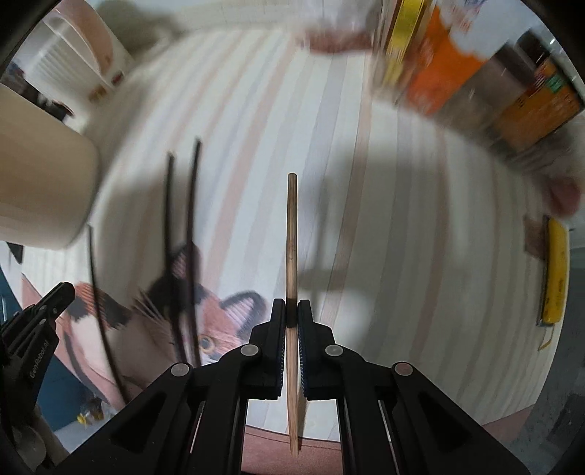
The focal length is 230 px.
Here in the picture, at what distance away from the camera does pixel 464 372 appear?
0.175m

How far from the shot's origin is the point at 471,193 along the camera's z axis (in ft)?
0.637

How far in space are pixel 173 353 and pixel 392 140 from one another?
0.301 m

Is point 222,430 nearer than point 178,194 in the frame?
Yes

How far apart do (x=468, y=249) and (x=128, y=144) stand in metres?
0.384

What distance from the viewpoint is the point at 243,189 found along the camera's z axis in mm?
197

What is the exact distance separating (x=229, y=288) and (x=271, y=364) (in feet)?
0.417

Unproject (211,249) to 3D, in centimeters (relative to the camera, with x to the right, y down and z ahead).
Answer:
(-7.1, 0.0, 19.2)

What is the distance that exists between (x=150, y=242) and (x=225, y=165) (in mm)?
101

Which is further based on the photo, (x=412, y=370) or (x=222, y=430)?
(x=412, y=370)

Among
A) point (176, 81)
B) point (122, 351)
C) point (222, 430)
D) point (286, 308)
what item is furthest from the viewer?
point (176, 81)

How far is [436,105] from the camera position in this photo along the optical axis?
0.160m

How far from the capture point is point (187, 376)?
0.061 metres

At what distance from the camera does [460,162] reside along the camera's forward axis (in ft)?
0.647

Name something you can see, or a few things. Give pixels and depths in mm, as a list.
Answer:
- striped tablecloth [256,121]: 199 mm
- wooden chopstick [291,234]: 135 mm

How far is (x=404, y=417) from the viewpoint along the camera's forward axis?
0.150ft

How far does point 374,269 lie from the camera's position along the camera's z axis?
0.193m

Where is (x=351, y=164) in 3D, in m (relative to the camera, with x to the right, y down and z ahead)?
(0.057, -0.081, 0.201)
